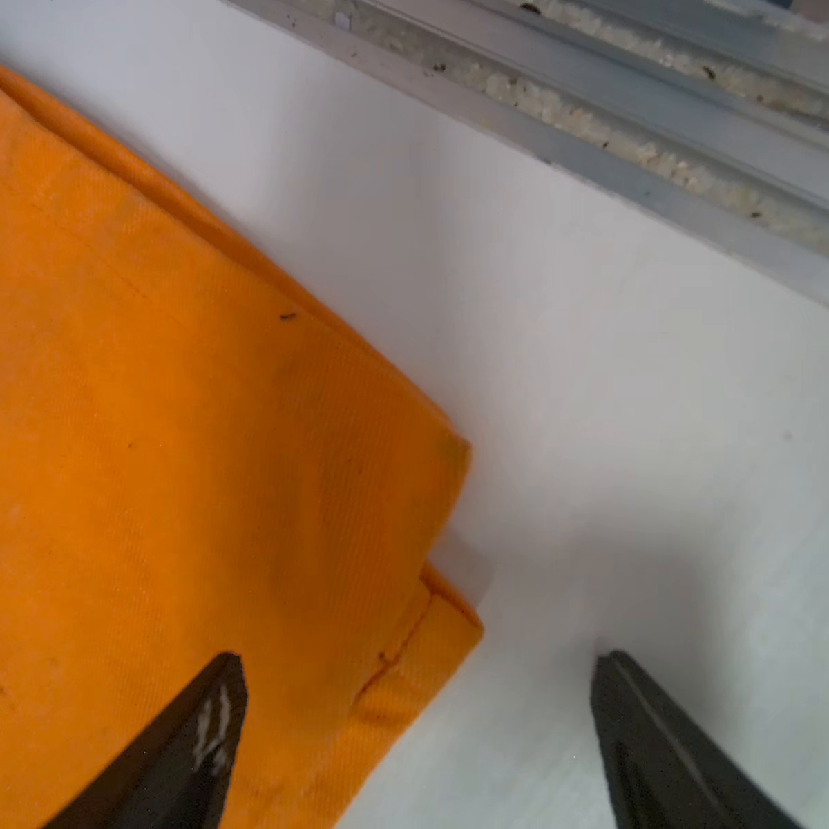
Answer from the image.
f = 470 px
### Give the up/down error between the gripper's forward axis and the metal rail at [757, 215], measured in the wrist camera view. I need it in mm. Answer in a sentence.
You need 77 millimetres up.

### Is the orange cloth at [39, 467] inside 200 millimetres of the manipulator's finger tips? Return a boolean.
True

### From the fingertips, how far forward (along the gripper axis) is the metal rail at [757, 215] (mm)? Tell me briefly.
60 millimetres or so.

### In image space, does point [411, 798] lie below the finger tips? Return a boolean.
True.

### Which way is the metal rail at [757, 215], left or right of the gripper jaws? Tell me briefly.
The metal rail at [757, 215]? right.

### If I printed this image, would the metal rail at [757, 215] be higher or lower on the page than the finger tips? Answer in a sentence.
In the image, the metal rail at [757, 215] appears higher than the finger tips.

